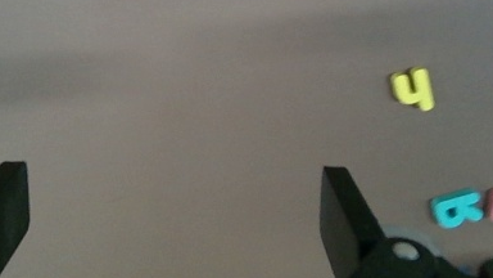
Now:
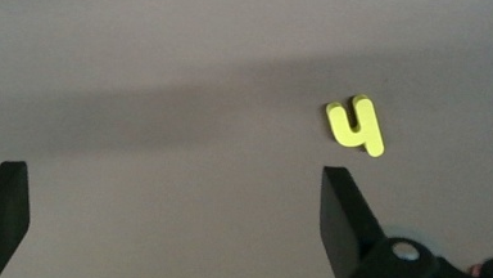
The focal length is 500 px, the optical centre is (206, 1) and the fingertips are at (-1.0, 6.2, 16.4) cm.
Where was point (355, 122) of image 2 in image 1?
[413, 86]
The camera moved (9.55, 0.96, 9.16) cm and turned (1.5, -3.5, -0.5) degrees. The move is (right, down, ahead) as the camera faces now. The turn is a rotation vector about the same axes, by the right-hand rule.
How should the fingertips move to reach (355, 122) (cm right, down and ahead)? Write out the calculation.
Match in image 1: (413, 86)
Lens distortion: small
Corrected for the turn = (413, 86) rotated by (-1.5, 3.5, 0.5) degrees = (450, 104)
Shift in x = 450 - 355 = 95 px
Pixels from centre = 450 - 206 = 244 px
Depth = (focal length * move right - pixels from centre * move ahead) / shift = (500 * 9.55 - 244 * 9.16) / 95 = (4775 - 2235.04) / 95 = 2539.96 / 95 = 26.7 cm
Right of the camera = (x - centre x) * depth / focal length = (355 - 206) * 26.7 / 500 = 8.0 cm
Down from the camera = (y - centre y) * depth / focal length = (122 - 1) * 26.7 / 500 = 6.5 cm
Offset = (right, down, depth) - fingertips = (8.0, 6.5, 26.7) - (-1.0, 6.2, 16.4) = (9.0, 0.3, 10.3) cm
Between the fingers? no
